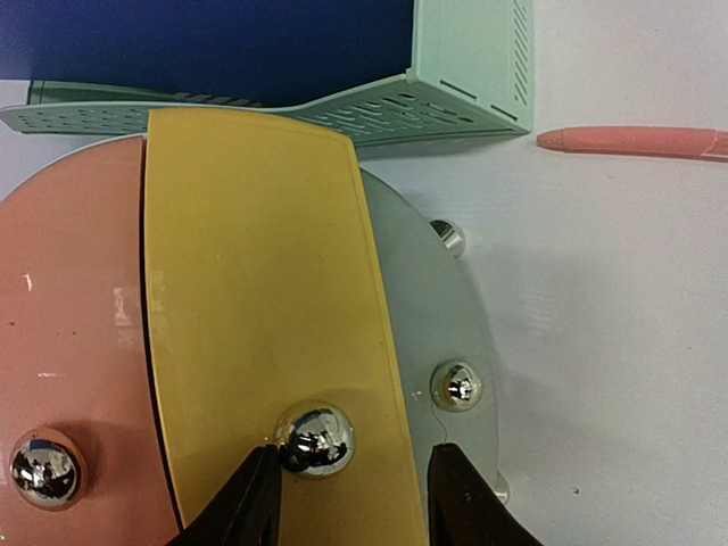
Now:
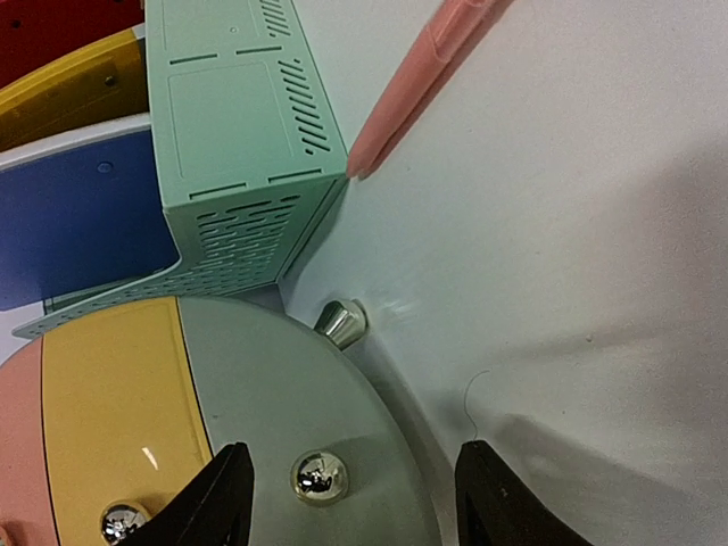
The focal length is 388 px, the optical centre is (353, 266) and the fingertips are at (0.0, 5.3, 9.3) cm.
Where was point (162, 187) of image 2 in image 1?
[419, 55]
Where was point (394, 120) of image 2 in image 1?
[636, 147]
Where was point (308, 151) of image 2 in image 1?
[515, 97]
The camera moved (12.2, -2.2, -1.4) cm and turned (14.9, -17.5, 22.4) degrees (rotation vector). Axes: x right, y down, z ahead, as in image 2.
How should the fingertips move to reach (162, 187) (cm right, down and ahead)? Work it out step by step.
Match in image 1: (419, 55)
Lens distortion: noticeable, but triangulation still works here
With the camera's turn undone = (419, 55) rotated by (-14.9, 17.5, -22.4) degrees = (467, 130)
Disparity in x = 467 - 162 = 305 px
Pixels from centre = 467 - 353 = 114 px
Depth = (focal length × move right - pixels from centre × move ahead) / disparity = (388 × 12.2 - 114 × (-1.4)) / 305 = (4733.6 - (-159.6)) / 305 = 4893.2 / 305 = 16.0 cm
Right of the camera ≈ -8.7 cm
Down from the camera ≈ -3.6 cm
From the fingertips = (right, down, depth) - fingertips = (-8.7, -3.6, 16.0) - (0.0, 5.3, 9.3) = (-8.7, -8.9, 6.7) cm
Between the fingers? no
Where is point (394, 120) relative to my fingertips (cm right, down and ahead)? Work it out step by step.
Match in image 1: (636, 147)
Lens distortion: too large to triangulate
Depth by eye ≈ 12.4 cm
Right of the camera ≈ 1.4 cm
Down from the camera ≈ -4.9 cm
From the fingertips = (right, down, depth) - fingertips = (1.4, -4.9, 12.4) - (0.0, 5.3, 9.3) = (1.4, -10.2, 3.1) cm
Between the fingers? no
